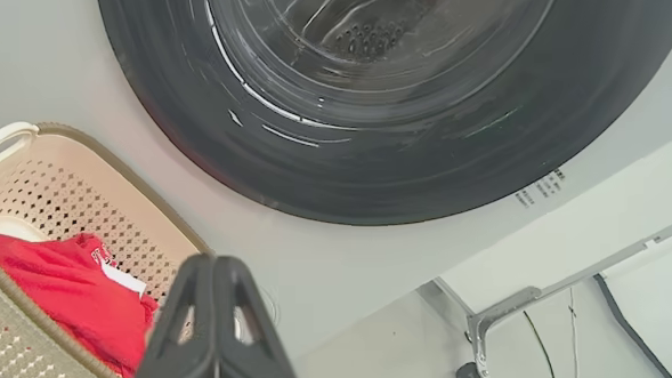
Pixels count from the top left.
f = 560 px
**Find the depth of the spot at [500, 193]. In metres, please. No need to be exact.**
Approximately 0.54 metres.

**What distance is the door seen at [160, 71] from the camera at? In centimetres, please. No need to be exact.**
Somewhere near 50 centimetres.

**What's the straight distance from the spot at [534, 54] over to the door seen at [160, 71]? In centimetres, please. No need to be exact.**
It's about 32 centimetres.

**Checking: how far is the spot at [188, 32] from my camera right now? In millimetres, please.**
It's about 491 millimetres away.

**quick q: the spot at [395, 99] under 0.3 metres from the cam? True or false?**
false

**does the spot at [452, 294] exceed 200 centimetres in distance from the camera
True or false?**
false

